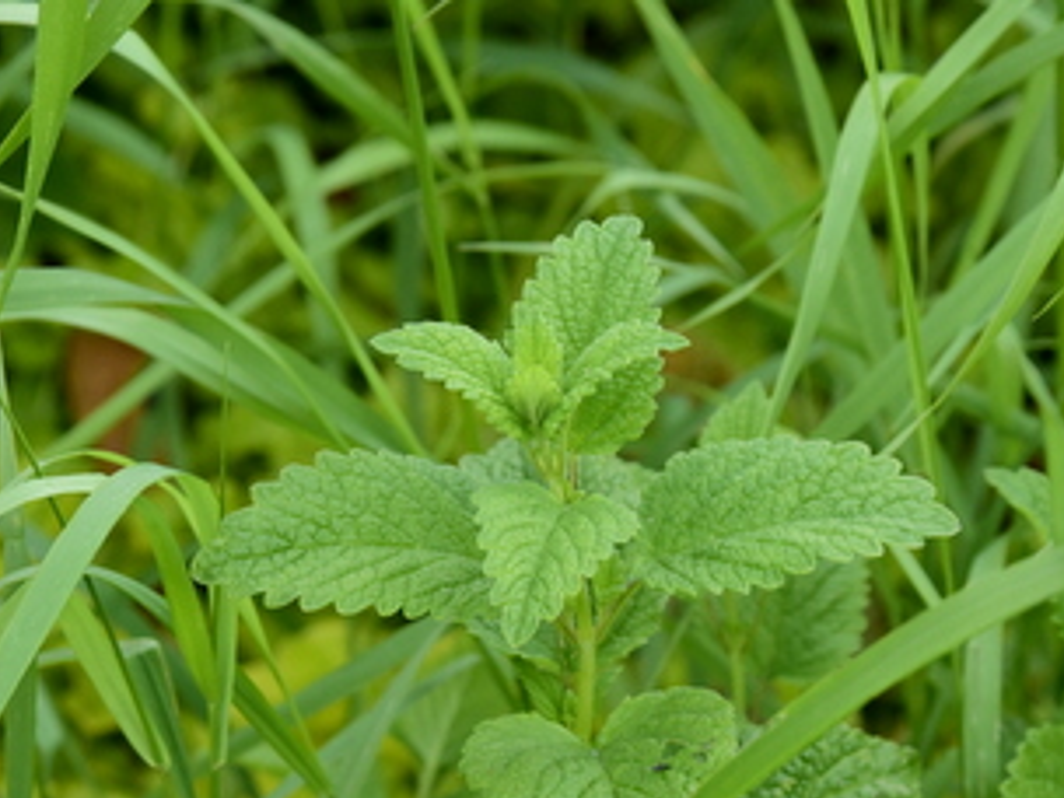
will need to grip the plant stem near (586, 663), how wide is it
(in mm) 3 mm.
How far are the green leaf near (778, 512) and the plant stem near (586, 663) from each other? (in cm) 5.4 cm.
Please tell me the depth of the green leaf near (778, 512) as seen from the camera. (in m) 0.558 m.
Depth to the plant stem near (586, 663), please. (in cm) 58.5 cm.
